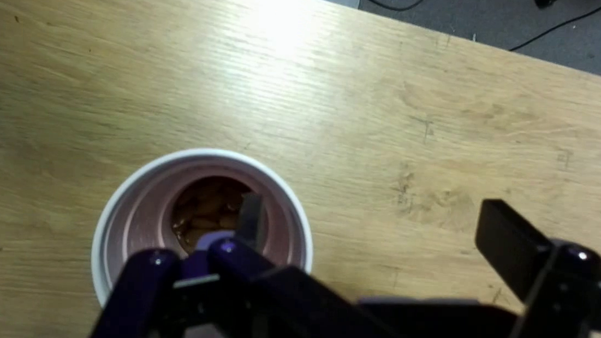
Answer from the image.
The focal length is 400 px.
- What distance is the surface at 253,199 from the camera at? Write numbers in words.
- Fifteen centimetres.
- Please tell me the depth of the surface at 417,116 as seen from the camera. Write numbers in words.
- Thirty-two centimetres.
- How far is the surface at 307,76 from where the picture was taken? Write numbers in words.
- Thirty centimetres.
- What's the z-distance of the surface at 517,217 from the camera? Write numbers in words.
- Fourteen centimetres.
